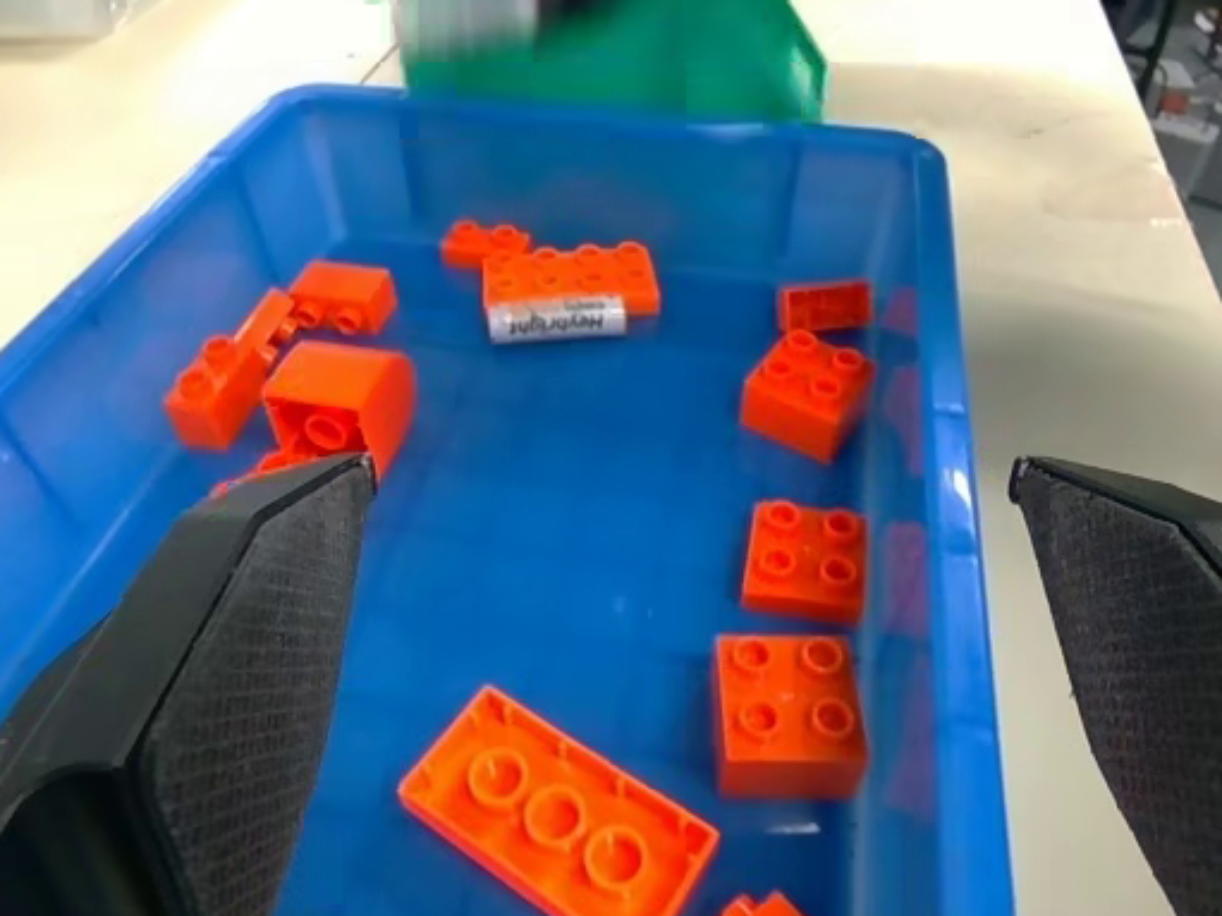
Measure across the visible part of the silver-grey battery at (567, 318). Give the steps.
Actual size: about 4.4 cm
Edges: (488, 324), (624, 314)
Apparent size = sqrt((624 - 488)^2 + (324 - 314)^2) = 136 px
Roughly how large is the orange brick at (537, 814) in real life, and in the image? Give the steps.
Actual size: about 5.8 cm
Edges: (433, 747), (680, 906)
Apparent size = sqrt((680 - 433)^2 + (906 - 747)^2) = 294 px
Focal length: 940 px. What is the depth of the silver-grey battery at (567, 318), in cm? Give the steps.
Depth = focal length * actual size / apparent size = 940 * 4.4 / 136 = 30.4 cm
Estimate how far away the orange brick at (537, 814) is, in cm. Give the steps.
Depth = focal length * actual size / apparent size = 940 * 5.8 / 294 = 18.5 cm
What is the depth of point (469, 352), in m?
0.309
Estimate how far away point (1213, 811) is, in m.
0.068
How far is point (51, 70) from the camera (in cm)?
52.1
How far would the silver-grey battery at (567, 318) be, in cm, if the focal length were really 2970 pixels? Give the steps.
Depth = focal length * actual size / apparent size = 2970 * 4.4 / 136 = 96.1 cm
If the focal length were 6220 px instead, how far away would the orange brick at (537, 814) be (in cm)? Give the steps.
Depth = focal length * actual size / apparent size = 6220 * 5.8 / 294 = 122.7 cm
